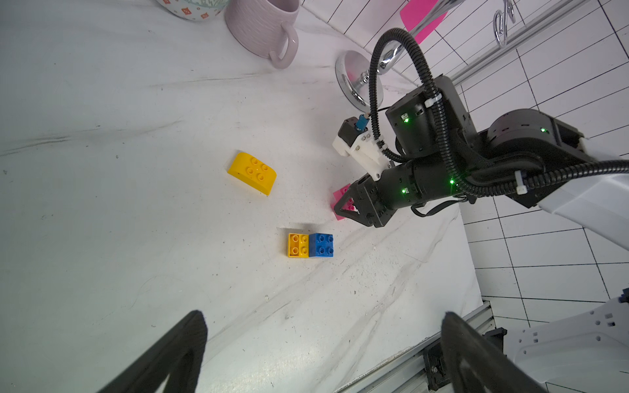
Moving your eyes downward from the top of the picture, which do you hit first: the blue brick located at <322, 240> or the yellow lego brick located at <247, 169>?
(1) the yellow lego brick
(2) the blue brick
1
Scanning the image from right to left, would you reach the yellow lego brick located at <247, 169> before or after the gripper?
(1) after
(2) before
1
